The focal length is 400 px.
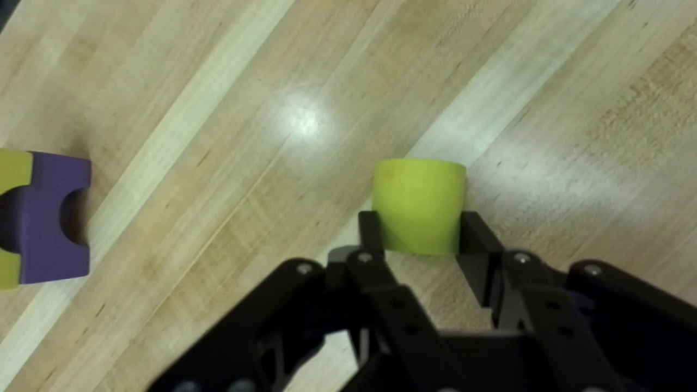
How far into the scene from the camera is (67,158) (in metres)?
0.248

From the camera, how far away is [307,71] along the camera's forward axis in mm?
215

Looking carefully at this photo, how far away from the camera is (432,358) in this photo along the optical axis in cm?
7.5

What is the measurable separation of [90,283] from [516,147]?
0.265 meters

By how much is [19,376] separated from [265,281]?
0.276m

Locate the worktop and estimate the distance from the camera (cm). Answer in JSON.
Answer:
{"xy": [245, 147], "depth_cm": 22.7}

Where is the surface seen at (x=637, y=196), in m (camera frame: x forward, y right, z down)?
(0.157, 0.114, 0.000)

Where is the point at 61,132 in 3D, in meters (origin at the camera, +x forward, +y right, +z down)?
(0.279, -0.200, -0.044)

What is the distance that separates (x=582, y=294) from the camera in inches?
4.51

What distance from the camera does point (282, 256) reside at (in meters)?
0.213

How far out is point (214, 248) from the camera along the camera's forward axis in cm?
22.8

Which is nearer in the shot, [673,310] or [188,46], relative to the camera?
[673,310]

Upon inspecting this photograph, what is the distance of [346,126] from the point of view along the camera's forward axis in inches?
8.07

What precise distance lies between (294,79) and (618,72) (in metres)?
0.150

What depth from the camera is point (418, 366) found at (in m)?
0.073

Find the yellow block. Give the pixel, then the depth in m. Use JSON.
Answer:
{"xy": [419, 191], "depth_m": 0.153}

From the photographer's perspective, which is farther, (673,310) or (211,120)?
(211,120)

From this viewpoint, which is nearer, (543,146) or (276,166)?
(543,146)

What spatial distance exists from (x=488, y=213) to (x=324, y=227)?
0.262ft
